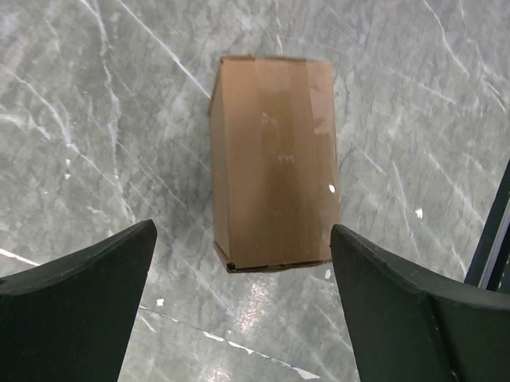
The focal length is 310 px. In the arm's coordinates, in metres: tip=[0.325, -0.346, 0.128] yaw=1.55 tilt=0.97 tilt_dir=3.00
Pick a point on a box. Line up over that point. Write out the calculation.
Box: pixel (276, 190)
Spot straight below the gripper: (239, 229)
Gap right in the picture: about 0.020 m
Gap up in the picture: about 0.020 m
Picture right, in the arm's axes = (cos(yaw), sin(yaw)) = (cos(1.55), sin(1.55)) = (0.021, 1.000)
Picture up, in the arm's axes = (-sin(yaw), cos(yaw)) = (-1.000, 0.021)
Move = gap right * picture right + gap up * picture up = 0.020 * (0.021, 1.000) + 0.020 * (-1.000, 0.021) = (-0.020, 0.020) m
Goal = tip + move = (0.325, -0.346) + (-0.020, 0.020) = (0.305, -0.326) m
Distance to move = sqrt((-0.020)^2 + 0.020^2) = 0.028 m
Lined up to begin with (within 0.02 m)? 0.028 >= 0.02, so no
